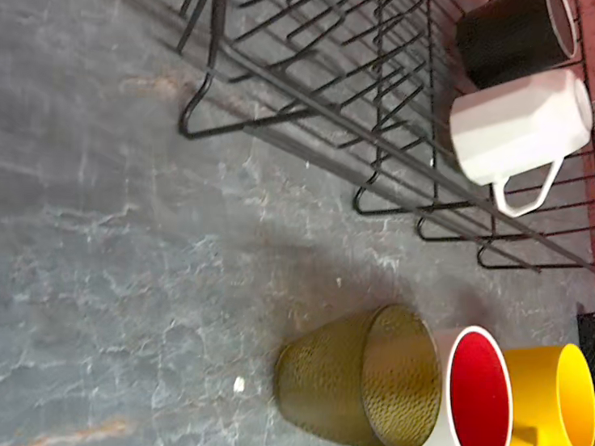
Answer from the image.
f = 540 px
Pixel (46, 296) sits 0.26 m from the camera.
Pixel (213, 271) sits 0.32 m from the camera.
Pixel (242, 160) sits 0.35 m from the camera.
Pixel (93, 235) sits 0.28 m from the camera.
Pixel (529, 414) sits 0.39 m from the camera.
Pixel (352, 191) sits 0.42 m from the camera.
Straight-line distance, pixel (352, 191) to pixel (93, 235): 0.20 m.
